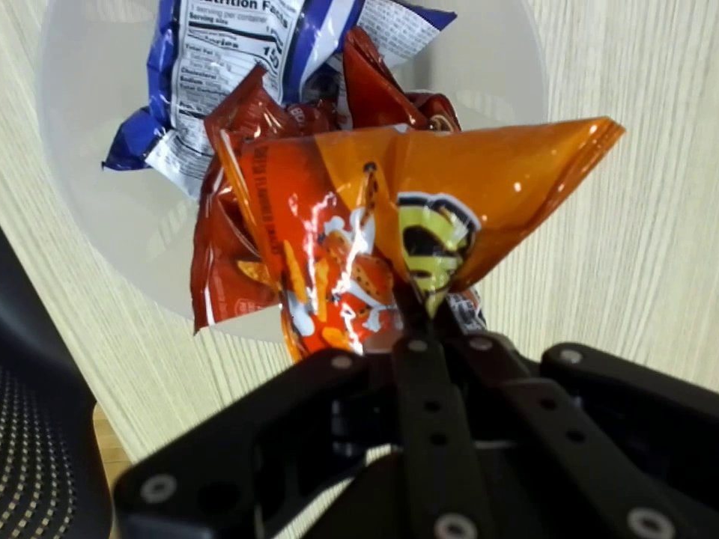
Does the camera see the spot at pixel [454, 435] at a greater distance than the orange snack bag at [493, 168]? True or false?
false

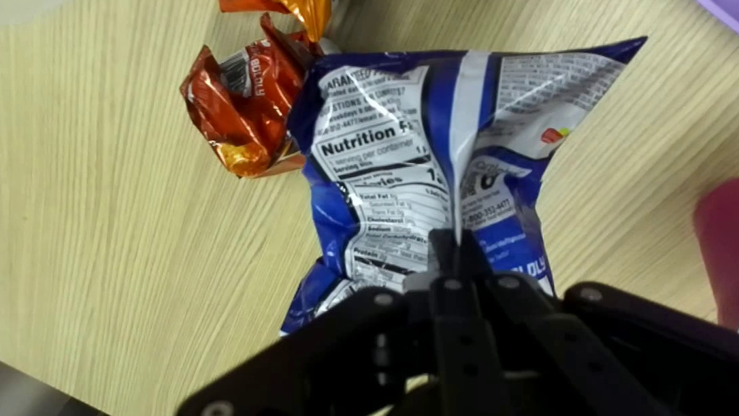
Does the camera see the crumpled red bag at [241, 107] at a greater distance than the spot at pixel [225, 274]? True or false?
false

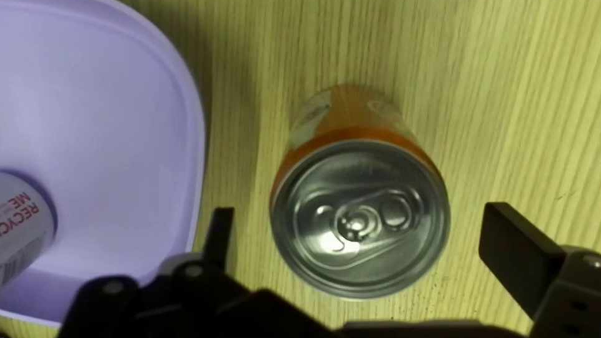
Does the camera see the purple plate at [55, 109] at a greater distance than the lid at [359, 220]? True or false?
true

